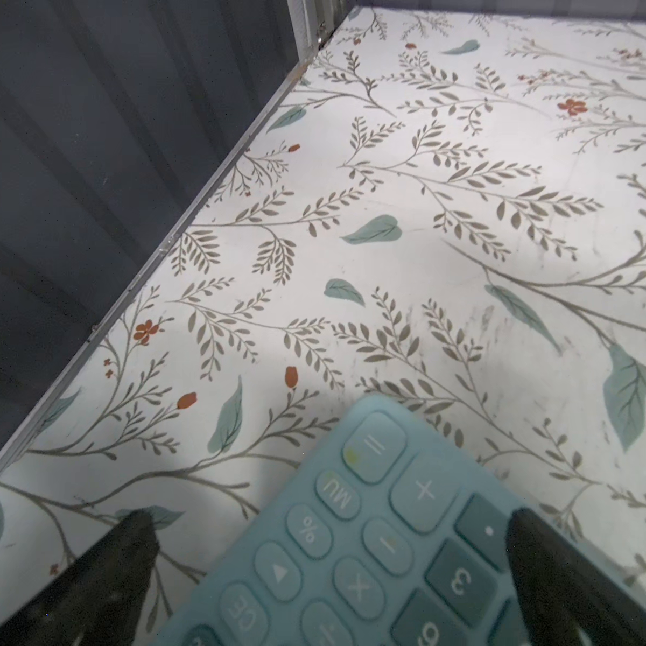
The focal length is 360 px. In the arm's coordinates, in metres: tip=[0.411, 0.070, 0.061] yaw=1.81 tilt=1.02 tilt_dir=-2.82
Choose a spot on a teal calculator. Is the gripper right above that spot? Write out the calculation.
Teal calculator: at (377, 464)
Where the gripper would land: (341, 532)
Error right in the picture ≈ 0.014 m
Error up in the picture ≈ 0.019 m
Picture right, in the arm's axes = (cos(yaw), sin(yaw)) = (cos(1.81), sin(1.81)) = (-0.237, 0.972)
Picture up, in the arm's axes = (-sin(yaw), cos(yaw)) = (-0.972, -0.237)
Move = error right × picture right + error up × picture up = 0.014 × (-0.237, 0.972) + 0.019 × (-0.972, -0.237) = (-0.022, 0.009) m
Goal = tip + move = (0.411, 0.070) + (-0.022, 0.009) = (0.389, 0.079) m
Length of the move = √((-0.022)² + 0.009²) = 0.024 m
Lined up (within 0.02 m)? 0.024 ≥ 0.02, so no
